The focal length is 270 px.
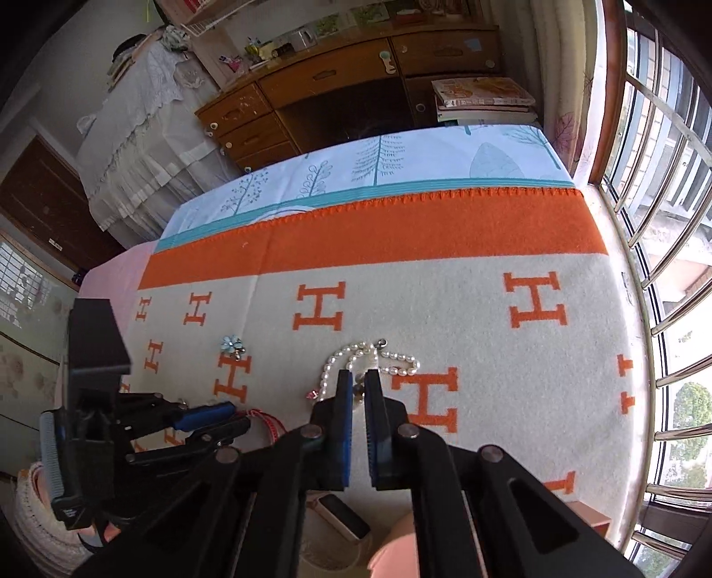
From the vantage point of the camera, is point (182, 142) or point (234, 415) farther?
point (182, 142)

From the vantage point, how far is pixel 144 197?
1111 millimetres

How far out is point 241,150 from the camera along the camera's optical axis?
1006mm

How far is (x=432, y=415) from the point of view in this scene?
16.6cm

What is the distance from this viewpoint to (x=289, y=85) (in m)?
0.71

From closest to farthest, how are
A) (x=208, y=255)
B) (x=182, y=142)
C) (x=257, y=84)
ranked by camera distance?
(x=208, y=255) → (x=257, y=84) → (x=182, y=142)

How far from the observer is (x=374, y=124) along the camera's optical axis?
0.99 metres

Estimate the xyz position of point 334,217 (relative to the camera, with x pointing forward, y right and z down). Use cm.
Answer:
(27.0, -2.3, -9.1)

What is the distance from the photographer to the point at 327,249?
0.25 meters

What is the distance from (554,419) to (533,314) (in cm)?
7.7

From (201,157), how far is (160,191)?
1.217 feet

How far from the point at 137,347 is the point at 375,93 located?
1073mm

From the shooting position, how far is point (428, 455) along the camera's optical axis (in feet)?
0.21

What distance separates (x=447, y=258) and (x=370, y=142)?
0.718ft

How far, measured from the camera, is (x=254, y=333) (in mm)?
244

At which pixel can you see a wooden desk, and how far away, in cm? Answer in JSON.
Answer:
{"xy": [334, 102], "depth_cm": 91.0}

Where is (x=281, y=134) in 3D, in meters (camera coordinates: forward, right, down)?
(0.926, -0.308, -0.706)

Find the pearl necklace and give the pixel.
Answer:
(369, 360)

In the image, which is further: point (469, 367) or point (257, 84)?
point (257, 84)
